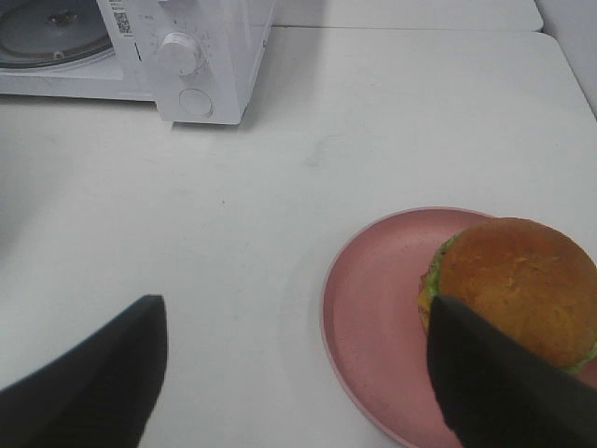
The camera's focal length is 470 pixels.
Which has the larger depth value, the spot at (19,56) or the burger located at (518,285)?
the spot at (19,56)
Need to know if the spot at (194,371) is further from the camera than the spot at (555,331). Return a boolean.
true
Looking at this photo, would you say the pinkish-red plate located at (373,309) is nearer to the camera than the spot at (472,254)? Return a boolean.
false
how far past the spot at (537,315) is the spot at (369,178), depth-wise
about 8.4 inches
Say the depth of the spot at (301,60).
about 24.8 inches
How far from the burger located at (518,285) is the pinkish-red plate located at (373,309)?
about 4.8 inches
